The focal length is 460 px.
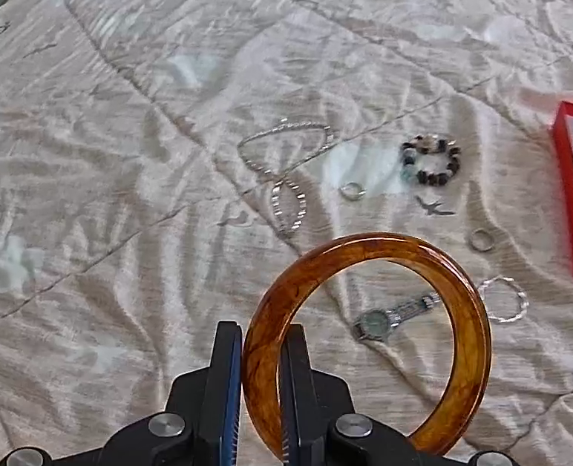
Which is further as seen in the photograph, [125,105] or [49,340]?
[125,105]

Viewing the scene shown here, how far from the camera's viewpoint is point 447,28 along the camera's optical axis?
576 mm

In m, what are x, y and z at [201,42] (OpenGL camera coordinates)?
(-0.112, 0.255, -0.566)

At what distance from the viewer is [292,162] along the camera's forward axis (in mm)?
412

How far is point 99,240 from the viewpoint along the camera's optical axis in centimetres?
35.7

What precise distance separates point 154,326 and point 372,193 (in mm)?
206

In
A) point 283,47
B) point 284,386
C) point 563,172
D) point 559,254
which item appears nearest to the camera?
point 284,386

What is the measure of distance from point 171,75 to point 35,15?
0.486 metres

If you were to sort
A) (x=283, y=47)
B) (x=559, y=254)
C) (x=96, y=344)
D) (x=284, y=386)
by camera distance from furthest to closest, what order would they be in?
(x=283, y=47), (x=559, y=254), (x=96, y=344), (x=284, y=386)

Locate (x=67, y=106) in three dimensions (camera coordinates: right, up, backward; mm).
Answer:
(-271, 156, -504)

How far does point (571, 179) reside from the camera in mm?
356

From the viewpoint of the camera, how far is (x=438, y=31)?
1.875ft

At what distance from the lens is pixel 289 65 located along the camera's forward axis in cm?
51.3

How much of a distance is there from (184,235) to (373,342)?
16.6 centimetres

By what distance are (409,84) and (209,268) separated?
30.9cm

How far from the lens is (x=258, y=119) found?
0.453 meters

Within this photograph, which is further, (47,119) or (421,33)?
(421,33)

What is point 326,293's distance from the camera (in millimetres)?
330

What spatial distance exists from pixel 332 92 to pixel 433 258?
381mm

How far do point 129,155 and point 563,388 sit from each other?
16.55 inches

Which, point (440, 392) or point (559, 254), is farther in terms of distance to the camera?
point (559, 254)

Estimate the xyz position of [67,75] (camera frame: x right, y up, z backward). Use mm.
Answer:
(-309, 223, -567)

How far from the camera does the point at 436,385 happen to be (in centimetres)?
28.1
